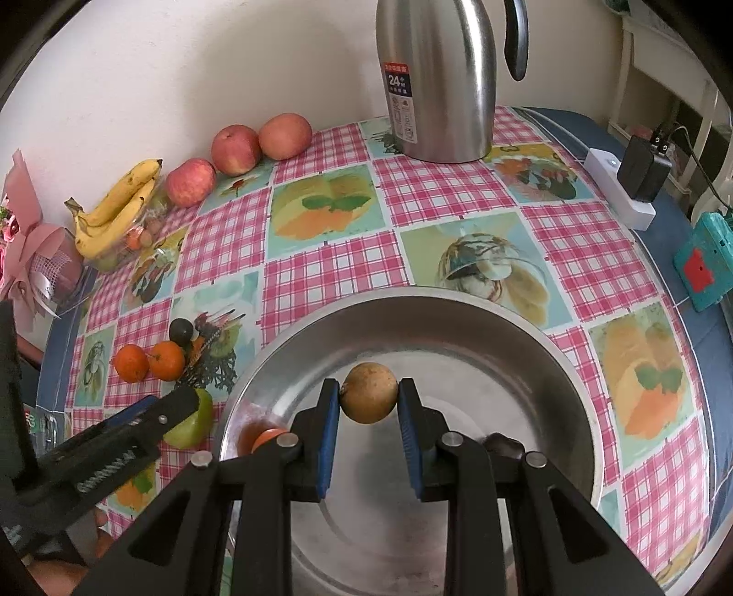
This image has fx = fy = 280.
The depth of the steel basin near (527, 329) is 14.5 centimeters.
The camera sees the small brown round fruit near (368, 392) at a depth of 11.0 centimeters.
The z-distance from the camera to the spot at (421, 259) is 21.9 centimeters.
Depth comparison of the spot at (158, 382) and the spot at (152, 158): the farther is the spot at (152, 158).
Out of the spot at (570, 293) and the spot at (426, 197), closest to the camera is the spot at (570, 293).
